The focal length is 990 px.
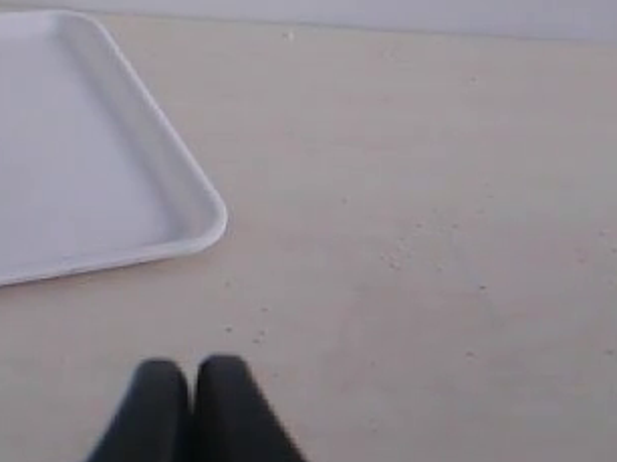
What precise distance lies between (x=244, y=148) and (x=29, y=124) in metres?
0.119

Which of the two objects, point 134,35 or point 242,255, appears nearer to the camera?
point 242,255

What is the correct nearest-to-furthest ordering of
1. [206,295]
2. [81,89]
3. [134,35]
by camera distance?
1. [206,295]
2. [81,89]
3. [134,35]

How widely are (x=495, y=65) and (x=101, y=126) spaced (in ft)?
0.930

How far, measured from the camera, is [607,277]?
496 millimetres

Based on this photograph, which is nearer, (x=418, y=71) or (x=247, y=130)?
(x=247, y=130)

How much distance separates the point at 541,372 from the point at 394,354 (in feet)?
0.199

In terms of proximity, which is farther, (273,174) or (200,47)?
(200,47)

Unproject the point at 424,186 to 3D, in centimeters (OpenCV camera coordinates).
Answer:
(6.1, -2.4, 53.8)

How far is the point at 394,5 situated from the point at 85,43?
0.217 m

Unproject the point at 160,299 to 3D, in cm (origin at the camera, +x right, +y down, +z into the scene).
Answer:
(-6.4, 3.0, 42.8)

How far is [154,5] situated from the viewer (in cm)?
66.2

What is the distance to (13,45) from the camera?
1.970ft

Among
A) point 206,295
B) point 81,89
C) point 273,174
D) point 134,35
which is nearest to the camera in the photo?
point 206,295

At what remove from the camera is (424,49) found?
0.687 m

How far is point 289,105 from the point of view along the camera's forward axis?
59.0cm

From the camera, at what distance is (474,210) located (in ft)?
1.730

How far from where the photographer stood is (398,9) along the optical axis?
2.264 feet

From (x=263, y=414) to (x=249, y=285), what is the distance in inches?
13.54

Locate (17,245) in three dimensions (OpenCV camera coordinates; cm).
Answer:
(-13.1, 0.7, 43.9)

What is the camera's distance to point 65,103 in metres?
0.550

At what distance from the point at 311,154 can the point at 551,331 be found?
164 mm

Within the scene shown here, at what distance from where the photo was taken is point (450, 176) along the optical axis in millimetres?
553
